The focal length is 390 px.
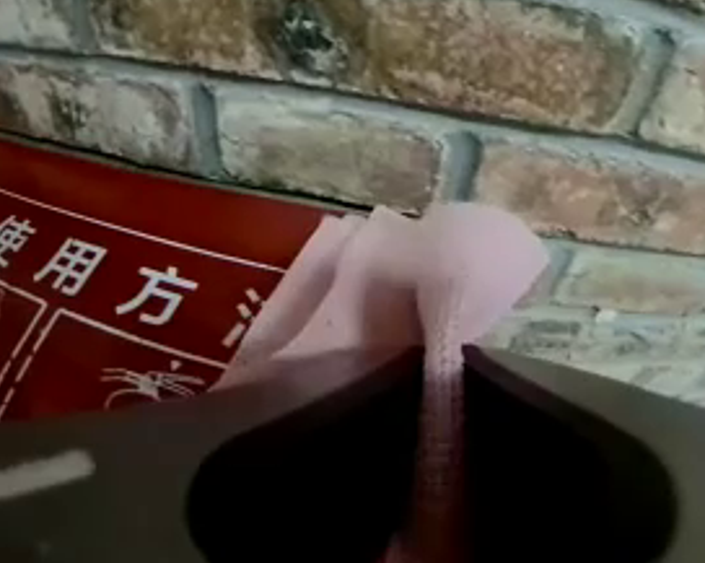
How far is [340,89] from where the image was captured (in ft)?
0.466

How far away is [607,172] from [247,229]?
0.154m

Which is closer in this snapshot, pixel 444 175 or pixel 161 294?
pixel 161 294

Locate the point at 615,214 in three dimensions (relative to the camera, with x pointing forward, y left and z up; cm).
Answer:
(15.7, -12.4, 2.6)

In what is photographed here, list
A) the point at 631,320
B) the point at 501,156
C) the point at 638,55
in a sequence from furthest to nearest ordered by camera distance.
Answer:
the point at 631,320
the point at 501,156
the point at 638,55

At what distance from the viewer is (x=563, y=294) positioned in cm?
20.8

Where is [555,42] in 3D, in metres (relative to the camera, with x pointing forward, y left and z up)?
(0.106, -0.070, 0.081)

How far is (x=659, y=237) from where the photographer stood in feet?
0.532

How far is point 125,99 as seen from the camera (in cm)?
17.1

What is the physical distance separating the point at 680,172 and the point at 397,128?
0.432ft

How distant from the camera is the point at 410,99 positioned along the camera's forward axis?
0.453 feet

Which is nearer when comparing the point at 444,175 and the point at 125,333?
the point at 125,333

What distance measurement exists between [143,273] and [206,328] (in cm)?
3.3

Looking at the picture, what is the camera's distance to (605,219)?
0.161 meters

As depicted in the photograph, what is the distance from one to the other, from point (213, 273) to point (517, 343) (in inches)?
7.71

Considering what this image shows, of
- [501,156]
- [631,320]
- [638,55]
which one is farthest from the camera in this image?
[631,320]

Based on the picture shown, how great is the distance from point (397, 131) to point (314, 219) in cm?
4.9

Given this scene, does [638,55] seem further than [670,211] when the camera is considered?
No

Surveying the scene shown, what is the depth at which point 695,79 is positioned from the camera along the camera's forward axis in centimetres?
9.9

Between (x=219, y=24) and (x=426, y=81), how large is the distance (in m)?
0.086

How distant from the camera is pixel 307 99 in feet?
0.489

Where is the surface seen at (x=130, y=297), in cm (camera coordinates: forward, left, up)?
(13.6, 7.6, -0.8)

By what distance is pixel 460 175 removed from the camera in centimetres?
16.0
